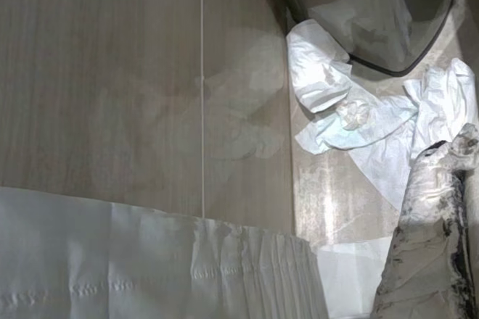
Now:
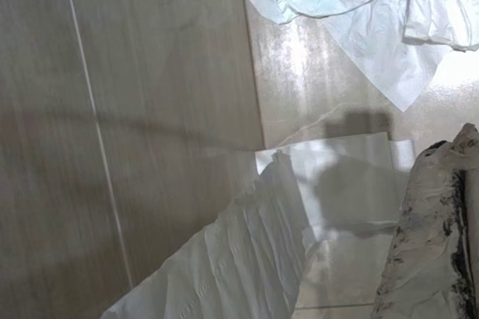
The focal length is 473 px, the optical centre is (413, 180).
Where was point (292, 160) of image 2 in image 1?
[317, 260]
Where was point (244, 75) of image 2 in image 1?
[286, 190]
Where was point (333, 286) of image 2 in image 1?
out of view
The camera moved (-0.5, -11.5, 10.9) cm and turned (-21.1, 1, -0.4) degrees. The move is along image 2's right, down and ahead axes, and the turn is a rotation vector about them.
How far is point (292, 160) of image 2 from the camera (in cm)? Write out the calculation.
Same point in image 1: (317, 260)
Lens distortion: small
Corrected for the turn = (317, 260) rotated by (21.1, -1, 0.4) degrees = (308, 83)
Shift in y = 83 - 160 = -77 px
Pixels from centre = 83 - 180 = -97 px
Depth = (focal length * move down - pixels from centre * move ahead) / shift = (473 * (-11.5) - (-97) * 10.9) / (-77) = (-5439.5 - (-1057.3)) / (-77) = -4382.2 / (-77) = 56.9 cm
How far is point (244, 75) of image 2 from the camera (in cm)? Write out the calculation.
Same point in image 1: (286, 190)
Lens distortion: small
Corrected for the turn = (286, 190) rotated by (21.1, -1, 0.4) degrees = (269, 7)
Shift in y = 7 - 75 = -68 px
Pixels from centre = 7 - 180 = -173 px
Depth = (focal length * move down - pixels from centre * move ahead) / shift = (473 * (-11.5) - (-173) * 10.9) / (-68) = (-5439.5 - (-1885.7)) / (-68) = -3553.8 / (-68) = 52.3 cm
